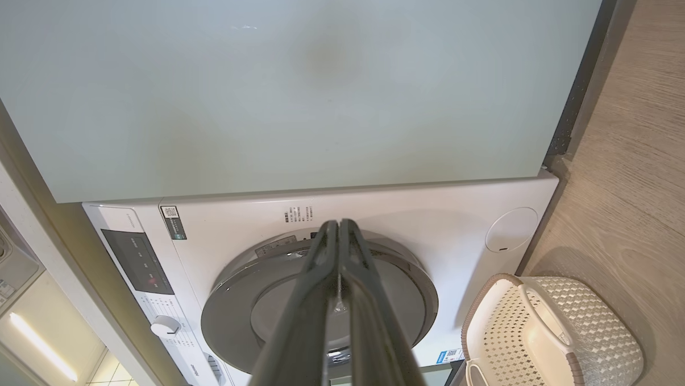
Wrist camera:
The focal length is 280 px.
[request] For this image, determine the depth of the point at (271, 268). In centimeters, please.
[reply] about 45.0 centimeters
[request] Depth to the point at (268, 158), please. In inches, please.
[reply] about 15.4 inches
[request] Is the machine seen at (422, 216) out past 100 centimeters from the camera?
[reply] nope
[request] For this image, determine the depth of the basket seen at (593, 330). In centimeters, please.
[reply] about 38.3 centimeters
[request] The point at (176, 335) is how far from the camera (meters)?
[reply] about 0.575 meters
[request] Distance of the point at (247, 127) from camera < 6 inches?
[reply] nope
